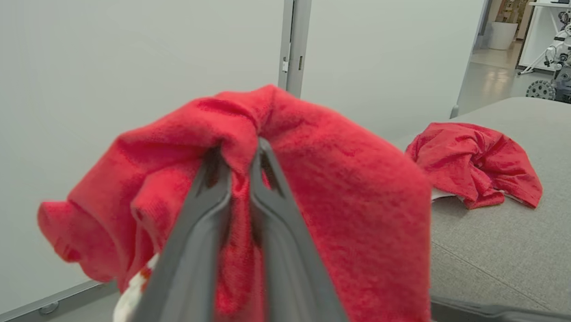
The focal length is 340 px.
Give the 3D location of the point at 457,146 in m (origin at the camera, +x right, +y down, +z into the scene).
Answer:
(0.247, -0.023, 0.532)

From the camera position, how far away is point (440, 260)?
46.8 centimetres

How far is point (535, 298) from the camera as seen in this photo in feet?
1.36

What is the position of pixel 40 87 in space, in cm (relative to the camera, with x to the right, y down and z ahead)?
(-38.2, -11.3, 46.4)

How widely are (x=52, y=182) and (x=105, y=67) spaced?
0.757 ft

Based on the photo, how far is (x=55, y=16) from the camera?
43.0cm

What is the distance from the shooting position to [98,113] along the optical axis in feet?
1.81

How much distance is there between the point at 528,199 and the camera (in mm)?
520

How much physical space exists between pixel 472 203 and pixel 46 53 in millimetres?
656

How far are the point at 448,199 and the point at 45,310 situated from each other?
72.2 cm

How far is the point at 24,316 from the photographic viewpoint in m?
0.56

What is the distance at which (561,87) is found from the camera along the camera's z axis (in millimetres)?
2273

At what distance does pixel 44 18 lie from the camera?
42.2 centimetres

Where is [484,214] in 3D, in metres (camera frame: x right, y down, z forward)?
(0.270, 0.071, 0.513)

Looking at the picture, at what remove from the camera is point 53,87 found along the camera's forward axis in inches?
18.84

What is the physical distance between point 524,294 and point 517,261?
0.135 feet

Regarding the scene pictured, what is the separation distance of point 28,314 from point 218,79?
578mm

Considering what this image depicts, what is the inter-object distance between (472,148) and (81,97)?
61.6 centimetres
